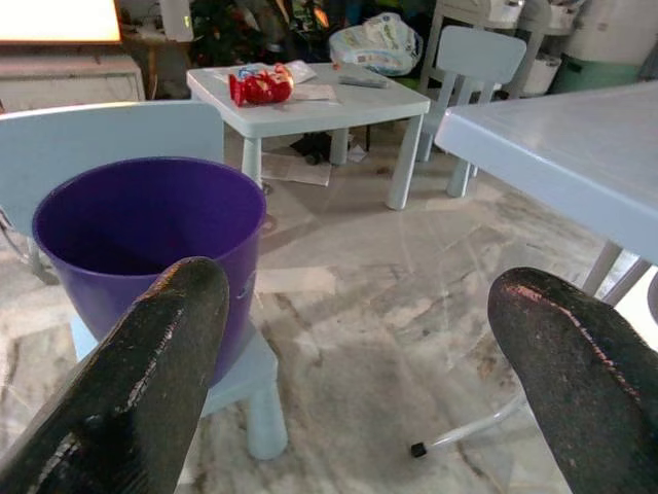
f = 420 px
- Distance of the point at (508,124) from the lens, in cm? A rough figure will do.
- 48 centimeters.
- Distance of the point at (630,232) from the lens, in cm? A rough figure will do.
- 36 centimeters.
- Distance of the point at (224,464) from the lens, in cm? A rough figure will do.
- 85 centimeters.
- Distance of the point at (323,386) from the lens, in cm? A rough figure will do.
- 101 centimeters.
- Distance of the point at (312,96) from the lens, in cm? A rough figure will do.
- 133 centimeters.
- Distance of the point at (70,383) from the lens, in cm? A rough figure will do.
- 6 centimeters.
